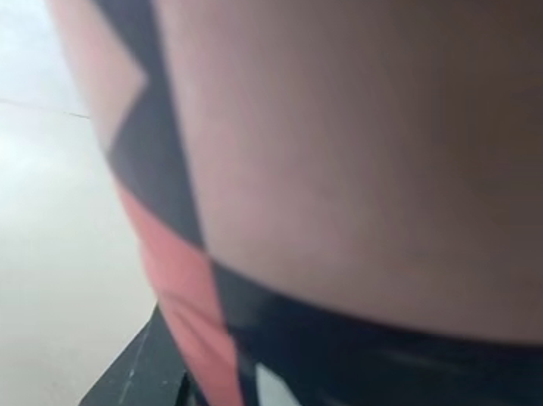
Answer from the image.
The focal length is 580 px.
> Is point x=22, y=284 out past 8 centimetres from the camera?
yes
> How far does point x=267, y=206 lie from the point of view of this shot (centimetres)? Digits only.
4.6
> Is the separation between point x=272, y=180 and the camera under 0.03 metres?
no
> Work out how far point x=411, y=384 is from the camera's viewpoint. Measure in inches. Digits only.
1.9
